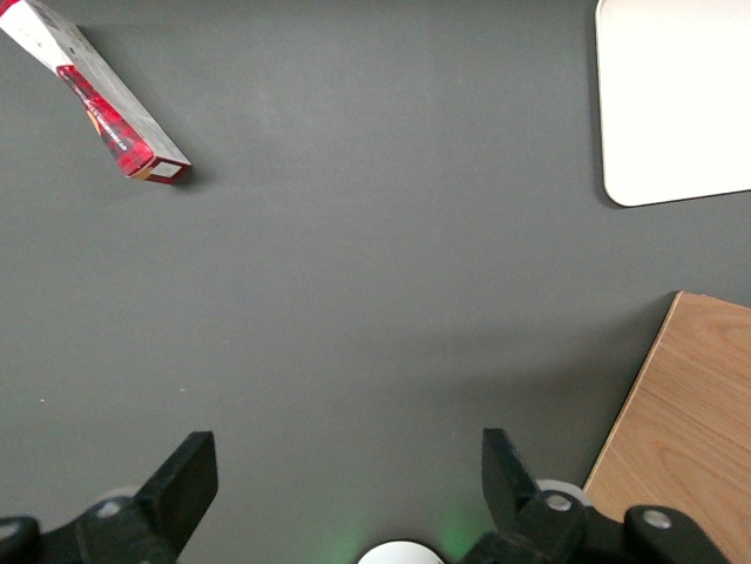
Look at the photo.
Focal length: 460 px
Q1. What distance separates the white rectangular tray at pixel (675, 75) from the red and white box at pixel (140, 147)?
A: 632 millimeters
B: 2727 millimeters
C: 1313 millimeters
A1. A

